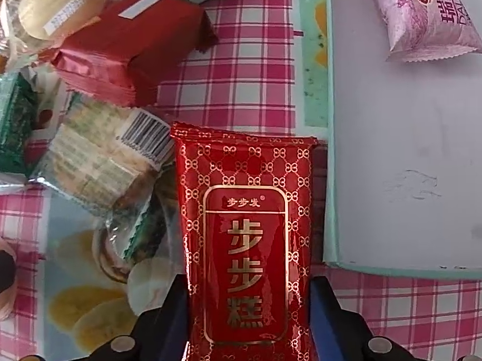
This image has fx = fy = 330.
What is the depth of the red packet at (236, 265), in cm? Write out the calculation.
True span ≈ 4.3 cm
Edge pixels: (187, 265), (309, 265)
Span in pixels = 309 - 187 = 122 px
Depth = focal length * true span / span in pixels = 330 * 4.3 / 122 = 11.6 cm
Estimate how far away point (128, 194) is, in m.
0.12
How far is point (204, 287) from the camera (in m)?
0.11
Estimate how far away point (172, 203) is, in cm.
13.4
